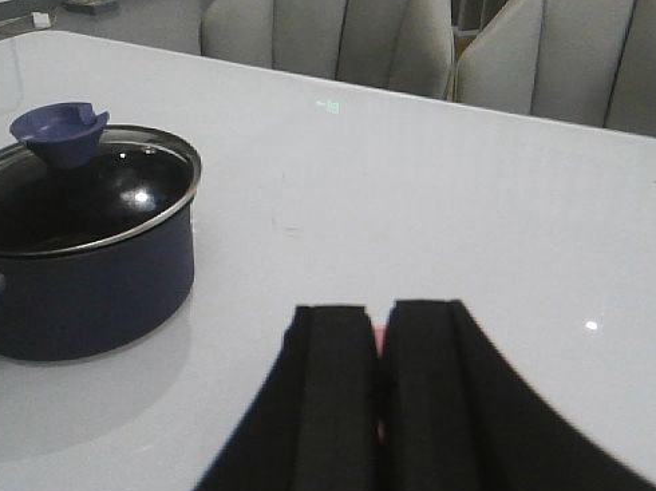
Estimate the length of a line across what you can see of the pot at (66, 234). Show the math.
Actual size: about 17.1 cm
Opposite edges: (70, 103), (70, 357)
Size in pixels = 357 - 103 = 254 px
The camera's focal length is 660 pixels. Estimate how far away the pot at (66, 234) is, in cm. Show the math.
Depth = focal length * actual size / size in pixels = 660 * 17.1 / 254 = 44.4 cm
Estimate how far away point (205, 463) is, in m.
0.371
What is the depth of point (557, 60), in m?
1.111
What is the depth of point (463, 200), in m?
0.665
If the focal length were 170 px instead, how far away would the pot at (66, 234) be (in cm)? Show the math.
Depth = focal length * actual size / size in pixels = 170 * 17.1 / 254 = 11.4 cm
